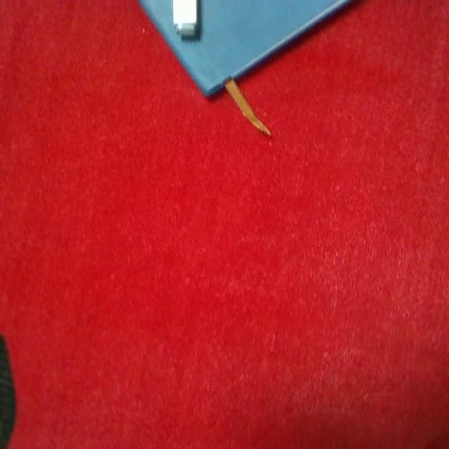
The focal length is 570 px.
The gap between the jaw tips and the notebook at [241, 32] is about 11.1 inches.
